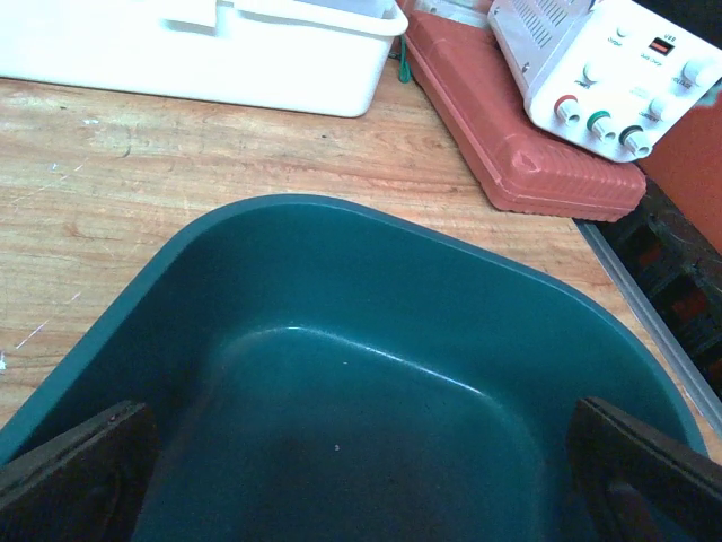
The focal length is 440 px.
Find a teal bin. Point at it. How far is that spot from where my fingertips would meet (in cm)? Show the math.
Where the fingertips would meet: at (361, 420), depth ≈ 9.6 cm
Teal bin: at (354, 375), depth ≈ 18.2 cm
Forward = object depth - fingertip depth = 18.2 - 9.6 = 8.6 cm
Right of the fingertips ≈ -0.2 cm
Down from the fingertips ≈ 1.1 cm
Distance = sqrt(forward^2 + right^2 + down^2) = sqrt(8.6^2 + (-0.2)^2 + 1.1^2) = 8.7 cm
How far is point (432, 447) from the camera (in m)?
0.169
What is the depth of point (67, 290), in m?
0.179
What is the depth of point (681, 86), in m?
0.252
